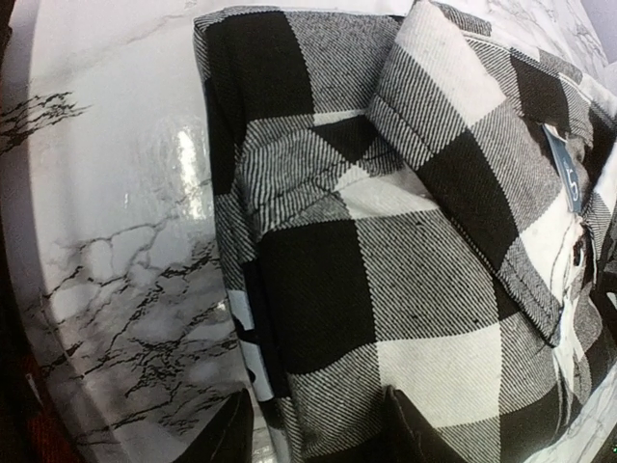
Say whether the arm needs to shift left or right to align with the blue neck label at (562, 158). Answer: right
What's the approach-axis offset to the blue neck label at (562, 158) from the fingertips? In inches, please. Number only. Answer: 1.4
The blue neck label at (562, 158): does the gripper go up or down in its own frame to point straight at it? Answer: up
